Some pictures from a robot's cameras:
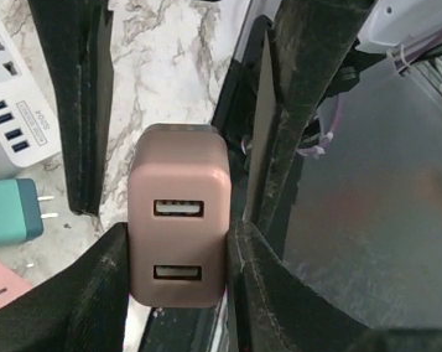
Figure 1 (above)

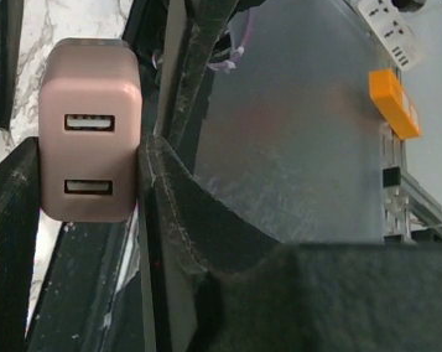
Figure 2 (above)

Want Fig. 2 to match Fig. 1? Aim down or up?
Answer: up
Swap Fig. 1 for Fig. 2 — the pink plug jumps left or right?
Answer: left
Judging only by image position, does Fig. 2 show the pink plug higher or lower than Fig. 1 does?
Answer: higher
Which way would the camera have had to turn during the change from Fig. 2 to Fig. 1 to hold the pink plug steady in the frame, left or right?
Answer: right
